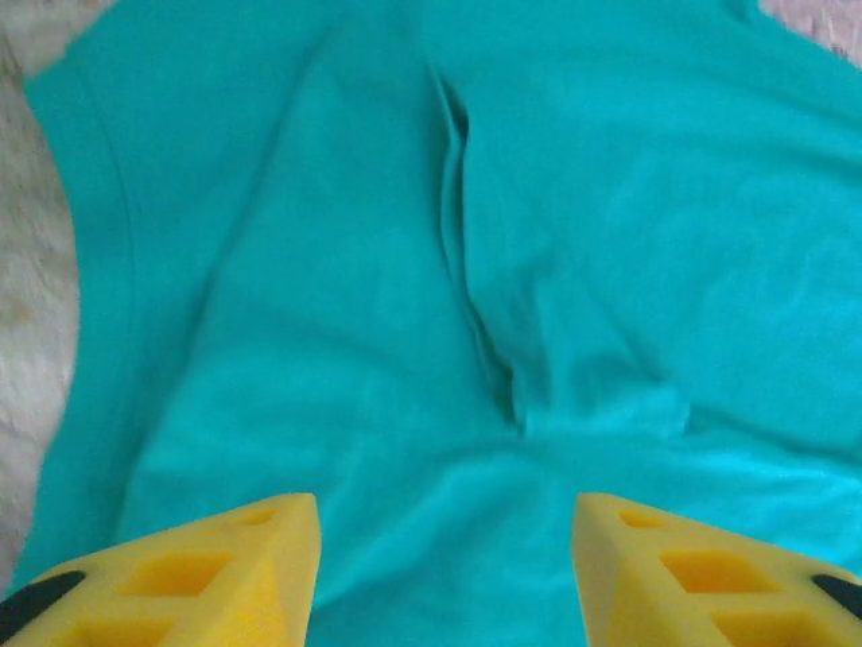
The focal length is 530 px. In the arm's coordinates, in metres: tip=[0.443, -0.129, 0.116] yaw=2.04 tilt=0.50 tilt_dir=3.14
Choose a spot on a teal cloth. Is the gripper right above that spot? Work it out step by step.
Teal cloth: pixel (445, 268)
Spot straight below the gripper: (381, 424)
Error right in the picture ≈ 0.023 m
Error up in the picture ≈ 0.054 m
Picture right, in the arm's axes = (cos(yaw), sin(yaw)) = (cos(2.04), sin(2.04)) = (-0.452, 0.892)
Picture up, in the arm's axes = (-sin(yaw), cos(yaw)) = (-0.892, -0.452)
Move = error right × picture right + error up × picture up = 0.023 × (-0.452, 0.892) + 0.054 × (-0.892, -0.452) = (-0.059, -0.004) m
Goal = tip + move = (0.443, -0.129) + (-0.059, -0.004) = (0.384, -0.133) m
Length of the move = √((-0.059)² + (-0.004)²) = 0.059 m
Lined up (within 0.02 m)? 0.059 ≥ 0.02, so no
